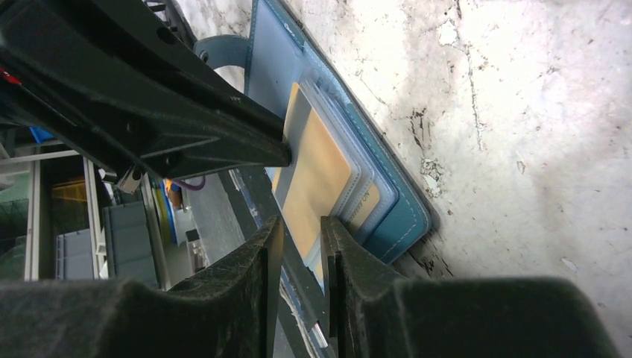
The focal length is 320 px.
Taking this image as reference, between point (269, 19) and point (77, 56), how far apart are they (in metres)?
0.088

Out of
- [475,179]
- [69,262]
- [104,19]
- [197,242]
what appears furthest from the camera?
[69,262]

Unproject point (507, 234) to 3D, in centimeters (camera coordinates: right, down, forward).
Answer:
(5.1, 1.4, 8.7)

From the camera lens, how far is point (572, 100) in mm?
68

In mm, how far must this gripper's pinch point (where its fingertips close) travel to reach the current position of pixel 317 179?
21

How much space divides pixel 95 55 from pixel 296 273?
0.179 metres

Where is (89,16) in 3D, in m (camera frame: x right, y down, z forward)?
(-0.096, -0.069, 0.134)

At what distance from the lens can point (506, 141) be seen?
0.082 metres

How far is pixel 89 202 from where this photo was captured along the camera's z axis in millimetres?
2125

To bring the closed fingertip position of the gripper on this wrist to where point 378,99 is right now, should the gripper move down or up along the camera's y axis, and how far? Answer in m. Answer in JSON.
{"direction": "up", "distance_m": 0.049}

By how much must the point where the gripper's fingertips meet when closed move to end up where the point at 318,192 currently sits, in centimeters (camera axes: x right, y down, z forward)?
(0.7, -1.3, 0.5)

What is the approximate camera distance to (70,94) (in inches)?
5.37

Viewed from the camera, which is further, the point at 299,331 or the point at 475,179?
the point at 299,331

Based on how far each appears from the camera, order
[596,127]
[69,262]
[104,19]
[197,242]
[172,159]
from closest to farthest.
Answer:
[596,127] < [104,19] < [172,159] < [197,242] < [69,262]

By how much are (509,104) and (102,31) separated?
160 mm

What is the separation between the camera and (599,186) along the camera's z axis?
6.7cm

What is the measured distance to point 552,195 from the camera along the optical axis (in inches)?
2.95

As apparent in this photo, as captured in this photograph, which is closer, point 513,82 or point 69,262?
point 513,82

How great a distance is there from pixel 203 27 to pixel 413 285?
361 millimetres

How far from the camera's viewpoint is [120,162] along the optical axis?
180 millimetres

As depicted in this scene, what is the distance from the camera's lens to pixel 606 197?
0.066 metres

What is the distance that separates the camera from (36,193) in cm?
215.3

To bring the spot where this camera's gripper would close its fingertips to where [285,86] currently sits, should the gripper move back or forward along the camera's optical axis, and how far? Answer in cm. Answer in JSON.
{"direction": "forward", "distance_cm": 2.0}

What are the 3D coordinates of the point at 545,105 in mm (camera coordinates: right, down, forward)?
(51, -17, 72)

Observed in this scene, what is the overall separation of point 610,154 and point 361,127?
0.254ft

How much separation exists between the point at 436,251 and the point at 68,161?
2.904m

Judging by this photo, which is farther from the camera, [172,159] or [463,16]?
[172,159]
